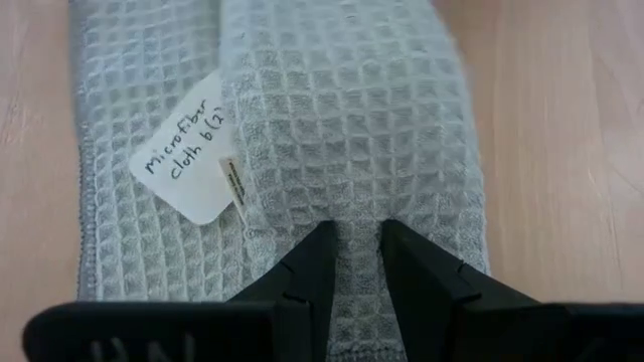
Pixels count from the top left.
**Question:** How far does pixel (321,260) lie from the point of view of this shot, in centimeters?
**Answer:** 7.6 centimeters

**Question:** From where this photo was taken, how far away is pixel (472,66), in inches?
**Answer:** 4.7 inches

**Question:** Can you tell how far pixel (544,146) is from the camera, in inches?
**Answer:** 4.4 inches

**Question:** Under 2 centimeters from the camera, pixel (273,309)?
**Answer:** no

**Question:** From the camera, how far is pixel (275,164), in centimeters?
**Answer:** 10.4 centimeters

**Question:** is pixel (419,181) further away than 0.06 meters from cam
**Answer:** yes

